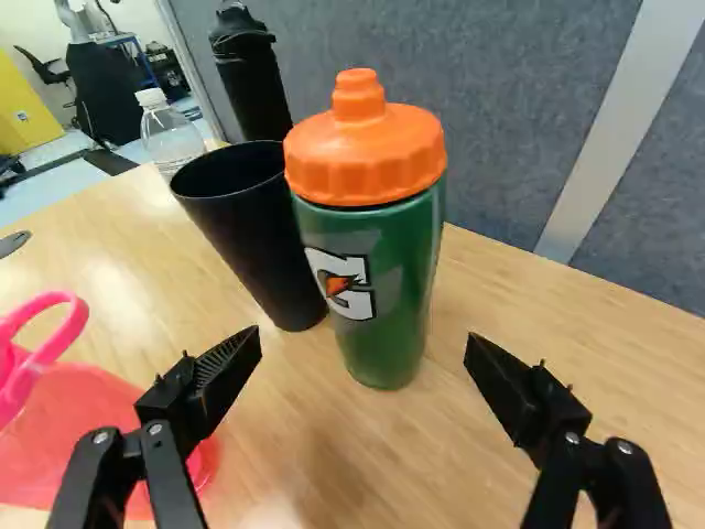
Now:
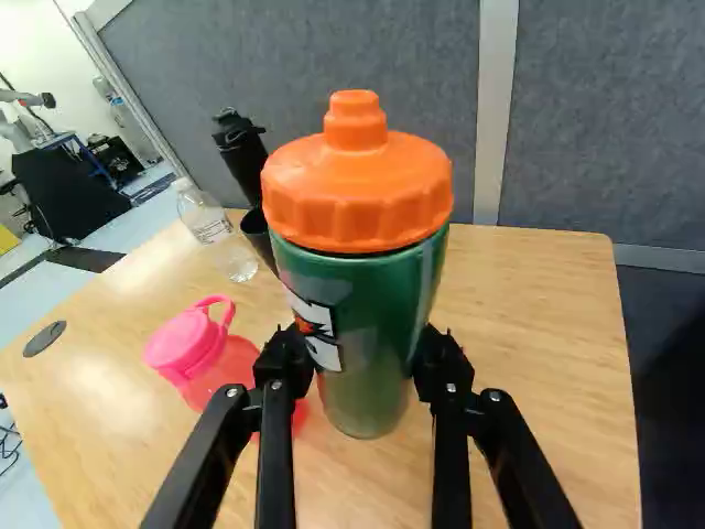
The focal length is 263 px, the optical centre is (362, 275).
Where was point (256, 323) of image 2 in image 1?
[209, 306]
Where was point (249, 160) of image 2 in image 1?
[252, 84]
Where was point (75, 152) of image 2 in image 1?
[132, 56]
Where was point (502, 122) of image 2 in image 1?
[644, 114]
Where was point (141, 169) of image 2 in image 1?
[188, 89]
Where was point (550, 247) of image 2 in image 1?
[644, 326]
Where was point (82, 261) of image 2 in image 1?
[112, 168]
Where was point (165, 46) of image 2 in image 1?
out of view
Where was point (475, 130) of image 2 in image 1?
[592, 115]
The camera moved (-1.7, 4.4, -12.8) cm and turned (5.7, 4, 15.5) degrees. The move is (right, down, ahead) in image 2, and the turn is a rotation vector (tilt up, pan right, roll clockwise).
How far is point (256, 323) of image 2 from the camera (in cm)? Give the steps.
Match in image 1: (209, 306)
Lens distortion: small
With the camera's turn undone = (209, 306) rotated by (-5.7, -4, -15.5) degrees = (198, 380)
Parallax in x = 198 − 256 = -58 px
Pixels from centre = 198 − 362 = -164 px
Depth = (focal length × move right − pixels from centre × move ahead) / parallax = (263 × (-1.7) − (-164) × (-12.8)) / (-58) = (-447.1 − 2099.2) / (-58) = -2546.3 / (-58) = 43.9 cm
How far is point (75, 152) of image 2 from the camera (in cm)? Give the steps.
Match in image 1: (132, 56)
Lens distortion: too large to triangulate
Depth by eye ≈ 415.8 cm
